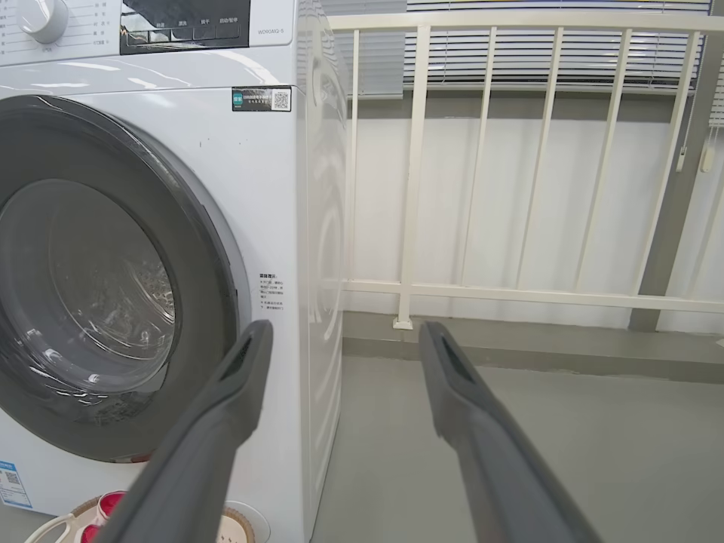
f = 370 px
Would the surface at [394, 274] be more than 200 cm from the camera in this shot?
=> no
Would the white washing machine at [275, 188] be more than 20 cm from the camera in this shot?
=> yes
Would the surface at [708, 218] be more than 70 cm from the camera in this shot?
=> yes
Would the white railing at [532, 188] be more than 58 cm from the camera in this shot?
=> yes
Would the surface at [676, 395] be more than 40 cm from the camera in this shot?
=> yes
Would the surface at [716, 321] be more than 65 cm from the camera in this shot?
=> yes
